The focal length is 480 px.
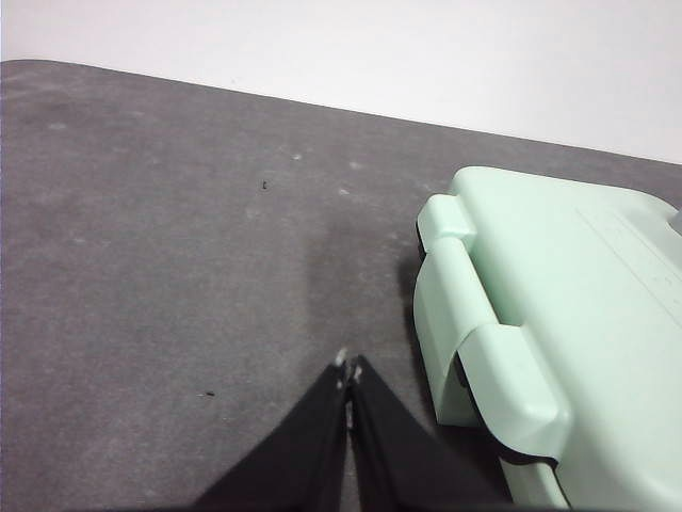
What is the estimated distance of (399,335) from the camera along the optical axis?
31.0cm

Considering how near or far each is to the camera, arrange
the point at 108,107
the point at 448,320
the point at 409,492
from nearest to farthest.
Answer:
the point at 409,492 < the point at 448,320 < the point at 108,107

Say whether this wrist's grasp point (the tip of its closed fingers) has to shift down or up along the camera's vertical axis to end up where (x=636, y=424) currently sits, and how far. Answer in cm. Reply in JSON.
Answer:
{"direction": "down", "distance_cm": 2.7}

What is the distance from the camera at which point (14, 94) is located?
1.696 feet

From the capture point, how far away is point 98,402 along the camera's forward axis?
231 millimetres

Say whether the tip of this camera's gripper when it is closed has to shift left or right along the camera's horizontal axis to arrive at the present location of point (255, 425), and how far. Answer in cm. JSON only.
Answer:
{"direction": "left", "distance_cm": 4.7}

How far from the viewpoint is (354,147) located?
1.877 ft

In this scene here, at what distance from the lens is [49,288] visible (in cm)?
28.7

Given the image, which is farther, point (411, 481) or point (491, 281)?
point (491, 281)

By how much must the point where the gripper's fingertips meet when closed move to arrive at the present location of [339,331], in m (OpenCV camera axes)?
(-0.007, 0.017, 0.180)

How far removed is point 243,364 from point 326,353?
0.159 feet

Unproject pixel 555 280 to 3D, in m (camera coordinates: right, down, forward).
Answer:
(0.099, 0.011, 0.233)

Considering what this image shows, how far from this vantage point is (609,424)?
16.4 centimetres

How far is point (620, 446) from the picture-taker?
0.518 ft

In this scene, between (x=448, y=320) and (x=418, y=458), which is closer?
(x=418, y=458)

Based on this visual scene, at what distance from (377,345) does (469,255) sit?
7.8 centimetres

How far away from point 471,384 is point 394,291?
151mm

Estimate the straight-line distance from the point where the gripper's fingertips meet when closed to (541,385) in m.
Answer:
0.094

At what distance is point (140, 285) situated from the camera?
304mm

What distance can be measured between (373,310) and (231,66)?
1.528ft

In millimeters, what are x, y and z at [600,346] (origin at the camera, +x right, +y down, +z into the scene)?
(101, 36, 195)

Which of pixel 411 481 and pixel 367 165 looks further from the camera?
pixel 367 165

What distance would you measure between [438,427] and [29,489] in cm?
18.6

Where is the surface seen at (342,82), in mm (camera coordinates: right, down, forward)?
(-9, -240, 670)

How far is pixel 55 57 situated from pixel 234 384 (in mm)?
585

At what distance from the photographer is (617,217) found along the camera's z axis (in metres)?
0.308

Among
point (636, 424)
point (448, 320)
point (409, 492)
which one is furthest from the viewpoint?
point (448, 320)
